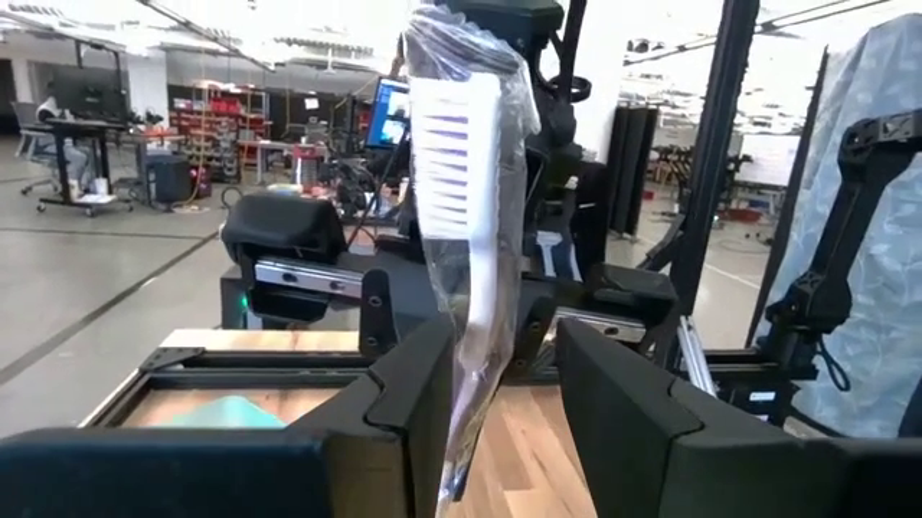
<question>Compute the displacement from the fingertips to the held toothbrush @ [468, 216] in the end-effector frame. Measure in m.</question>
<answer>Looks like 0.009 m to the left, 0.025 m up and 0.024 m forward.</answer>
